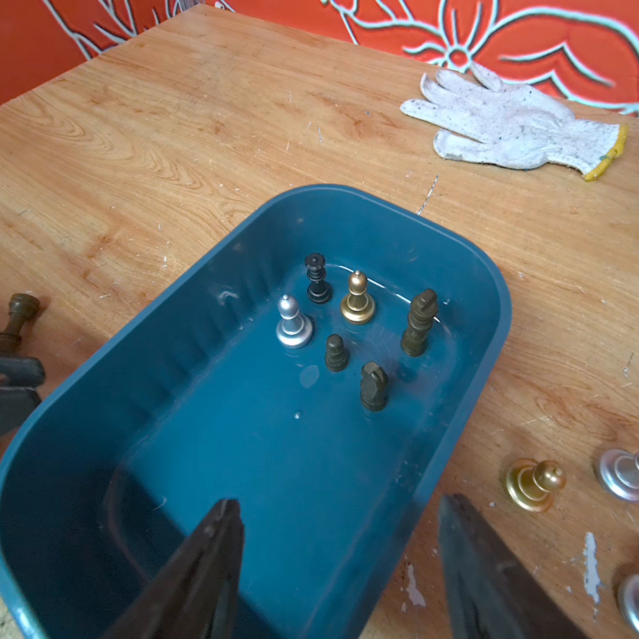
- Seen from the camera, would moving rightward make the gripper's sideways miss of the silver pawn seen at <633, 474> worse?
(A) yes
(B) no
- B
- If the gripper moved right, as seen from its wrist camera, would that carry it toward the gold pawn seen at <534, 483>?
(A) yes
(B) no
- A
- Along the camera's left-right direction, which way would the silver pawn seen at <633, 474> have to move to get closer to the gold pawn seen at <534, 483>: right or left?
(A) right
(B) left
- B
